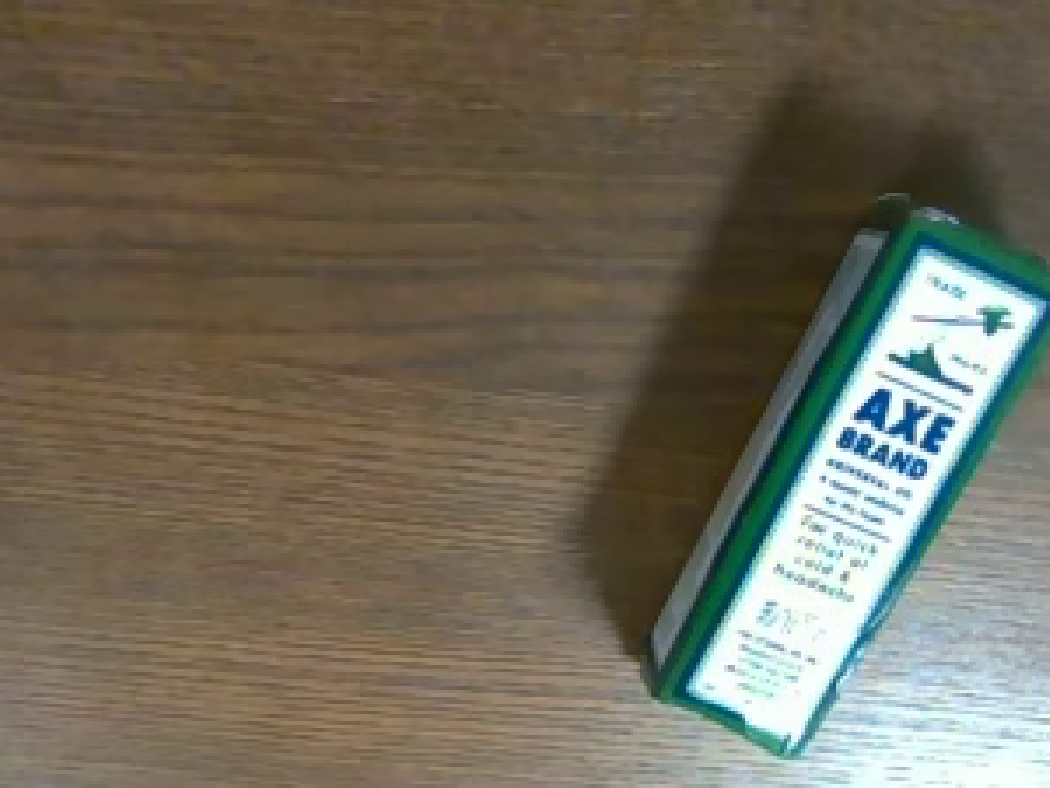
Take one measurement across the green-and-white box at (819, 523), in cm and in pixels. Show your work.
True size ≈ 9.0 cm
Opposite edges: (710, 715), (984, 235)
Size in pixels = √((984 - 710)² + (715 - 235)²) = 553 px
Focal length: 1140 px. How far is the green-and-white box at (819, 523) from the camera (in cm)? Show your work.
Distance = focal length × true size / size in pixels = 1140 × 9.0 / 553 = 18.6 cm
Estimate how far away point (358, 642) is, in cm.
22.3
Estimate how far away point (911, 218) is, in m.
0.176
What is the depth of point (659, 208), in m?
0.197
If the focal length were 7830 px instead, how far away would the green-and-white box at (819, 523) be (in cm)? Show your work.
Distance = focal length × true size / size in pixels = 7830 × 9.0 / 553 = 127.4 cm
